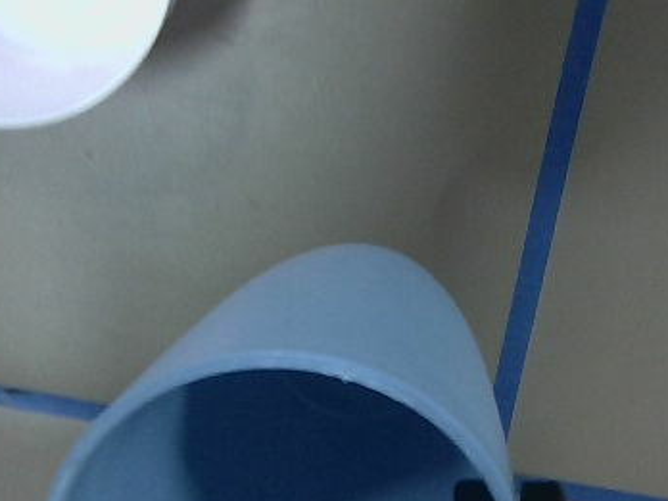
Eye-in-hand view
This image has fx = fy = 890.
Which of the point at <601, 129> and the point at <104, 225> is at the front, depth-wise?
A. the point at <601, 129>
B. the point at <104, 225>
A
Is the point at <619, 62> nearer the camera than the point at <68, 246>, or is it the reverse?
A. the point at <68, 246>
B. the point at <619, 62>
B
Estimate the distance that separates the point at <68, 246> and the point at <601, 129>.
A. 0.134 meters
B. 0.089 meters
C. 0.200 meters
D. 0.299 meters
C
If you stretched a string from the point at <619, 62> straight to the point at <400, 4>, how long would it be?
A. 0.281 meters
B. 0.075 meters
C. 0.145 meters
B
